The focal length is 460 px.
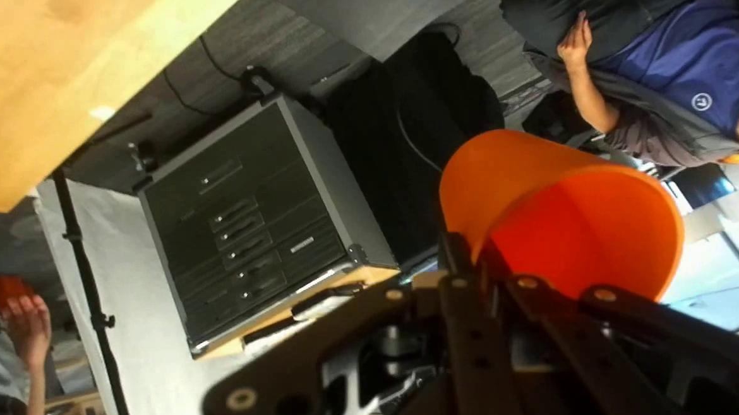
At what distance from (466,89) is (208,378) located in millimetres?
1603

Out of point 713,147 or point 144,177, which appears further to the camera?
point 144,177

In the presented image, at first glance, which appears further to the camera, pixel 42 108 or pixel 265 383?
pixel 42 108

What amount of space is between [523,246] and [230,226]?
1499mm

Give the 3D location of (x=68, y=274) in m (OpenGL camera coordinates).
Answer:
(-1.005, -0.223, -1.572)

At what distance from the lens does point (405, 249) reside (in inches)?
72.35

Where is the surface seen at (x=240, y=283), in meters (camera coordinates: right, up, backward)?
(-0.440, -0.261, -1.597)

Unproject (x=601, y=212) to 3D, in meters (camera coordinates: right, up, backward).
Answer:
(0.098, -0.002, -0.193)

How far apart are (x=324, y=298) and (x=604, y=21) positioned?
1242 mm

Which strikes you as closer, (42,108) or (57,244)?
(42,108)

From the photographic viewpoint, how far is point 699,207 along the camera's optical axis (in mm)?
3971

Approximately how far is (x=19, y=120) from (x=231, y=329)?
1191 millimetres

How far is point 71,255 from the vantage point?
1581mm

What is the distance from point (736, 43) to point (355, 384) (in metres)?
1.607

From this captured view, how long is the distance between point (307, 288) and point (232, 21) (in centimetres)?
87.5

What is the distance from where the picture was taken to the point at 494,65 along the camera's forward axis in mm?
2372

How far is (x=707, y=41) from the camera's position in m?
1.282

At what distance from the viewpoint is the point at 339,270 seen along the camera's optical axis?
4.875 ft

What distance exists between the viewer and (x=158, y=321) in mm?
1869

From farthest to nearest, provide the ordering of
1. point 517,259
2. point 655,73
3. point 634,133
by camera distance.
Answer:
point 634,133 > point 655,73 > point 517,259

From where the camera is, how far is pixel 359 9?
3.399ft

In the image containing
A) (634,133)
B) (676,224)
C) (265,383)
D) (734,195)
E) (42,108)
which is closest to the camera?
(265,383)

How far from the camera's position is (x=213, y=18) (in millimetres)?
553
